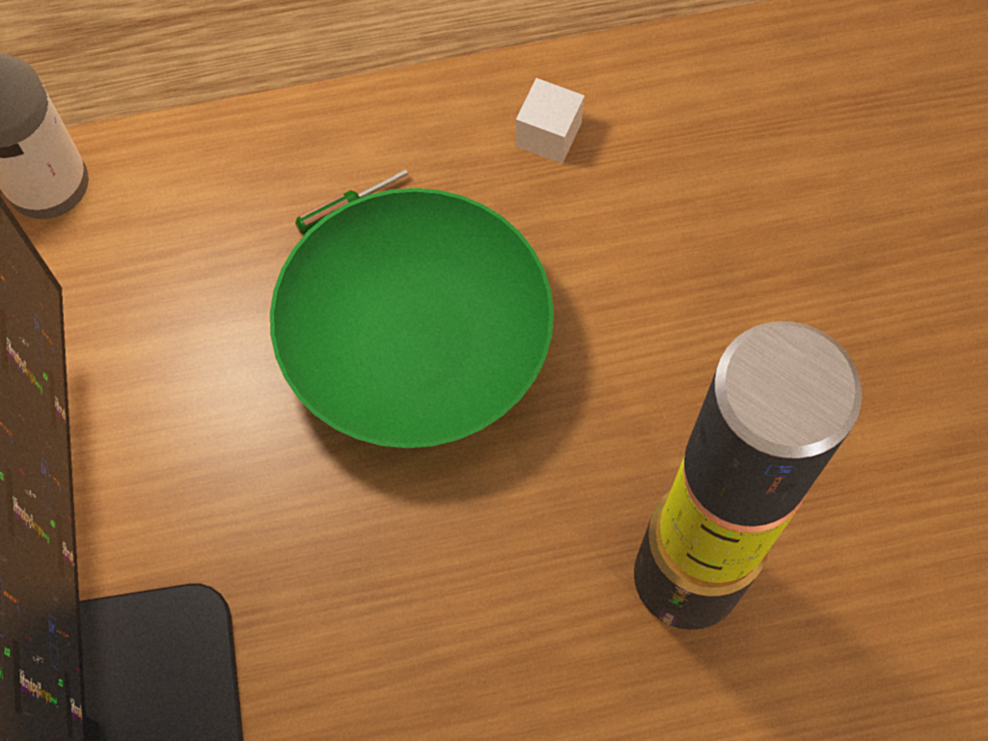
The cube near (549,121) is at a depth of 105 centimetres.
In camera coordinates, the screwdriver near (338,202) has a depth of 105 centimetres.
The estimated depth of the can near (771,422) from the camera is 63 centimetres.
